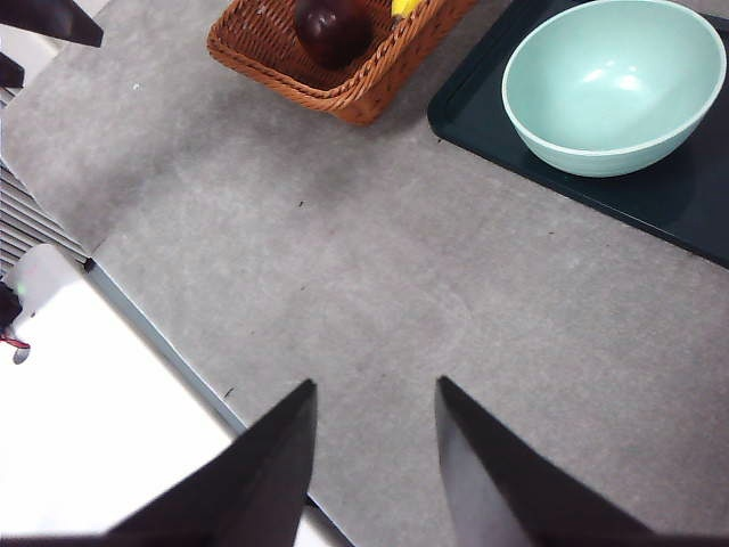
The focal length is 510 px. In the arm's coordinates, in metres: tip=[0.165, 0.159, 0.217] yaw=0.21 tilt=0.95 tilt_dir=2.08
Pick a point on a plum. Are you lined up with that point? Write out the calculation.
Plum: at (333, 27)
Going straight down, the gripper lands at: (508, 492)
Offset right in the image ≈ -0.090 m
Offset up in the image ≈ 0.355 m
Image right, in the arm's axes = (cos(yaw), sin(yaw)) = (cos(0.21), sin(0.21)) = (0.978, 0.208)
Image up, in the arm's axes = (-sin(yaw), cos(yaw)) = (-0.208, 0.978)
Move = offset right × image right + offset up × image up = -0.090 × (0.978, 0.208) + 0.355 × (-0.208, 0.978) = (-0.162, 0.328) m
Goal = tip + move = (0.165, 0.159) + (-0.162, 0.328) = (0.003, 0.487) m
Length of the move = √((-0.162)² + 0.328²) = 0.366 m
Lined up (within 0.02 m)? 0.366 ≥ 0.02, so no
